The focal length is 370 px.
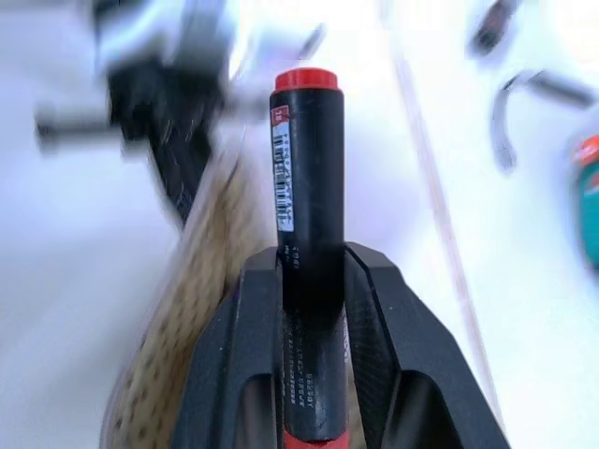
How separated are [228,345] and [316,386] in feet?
0.154

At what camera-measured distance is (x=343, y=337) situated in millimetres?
102

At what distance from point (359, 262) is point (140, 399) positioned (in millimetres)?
78

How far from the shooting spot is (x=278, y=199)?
96mm

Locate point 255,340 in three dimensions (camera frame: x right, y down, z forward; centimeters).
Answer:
(-0.6, 2.0, 6.2)

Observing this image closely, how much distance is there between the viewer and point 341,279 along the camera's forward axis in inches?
3.78

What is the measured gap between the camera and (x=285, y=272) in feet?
0.314

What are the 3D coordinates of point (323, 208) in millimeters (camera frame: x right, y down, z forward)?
(7, -3, 93)

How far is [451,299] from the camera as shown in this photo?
307 millimetres

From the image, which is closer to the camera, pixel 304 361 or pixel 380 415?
pixel 380 415

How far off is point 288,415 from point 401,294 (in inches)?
2.17

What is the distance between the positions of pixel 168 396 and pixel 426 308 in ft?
0.272

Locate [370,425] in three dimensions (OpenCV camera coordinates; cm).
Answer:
(1.5, 4.1, 7.5)

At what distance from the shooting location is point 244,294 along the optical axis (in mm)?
71

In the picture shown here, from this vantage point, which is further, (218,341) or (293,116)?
(293,116)

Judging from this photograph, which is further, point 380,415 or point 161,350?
point 161,350

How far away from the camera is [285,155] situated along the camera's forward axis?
0.303ft

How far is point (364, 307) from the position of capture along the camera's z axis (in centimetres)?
7.6

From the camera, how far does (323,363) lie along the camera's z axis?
0.099 meters

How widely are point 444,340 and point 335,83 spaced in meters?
0.063

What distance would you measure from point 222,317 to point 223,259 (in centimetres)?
6.1
